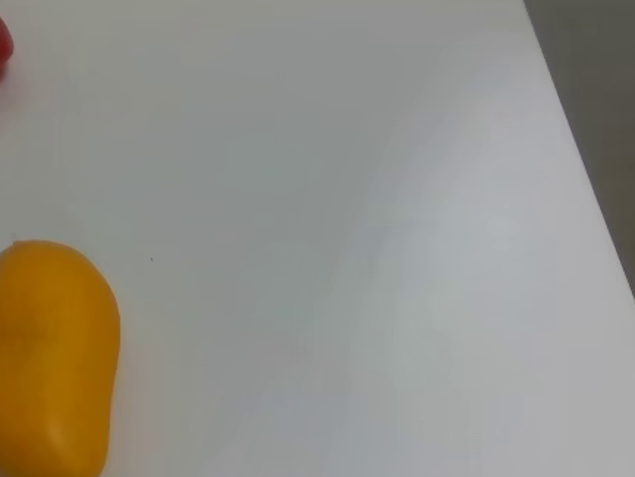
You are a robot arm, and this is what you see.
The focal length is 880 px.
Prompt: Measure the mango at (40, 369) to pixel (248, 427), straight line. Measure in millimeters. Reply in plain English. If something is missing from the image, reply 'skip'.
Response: Around 100 mm, point to point.

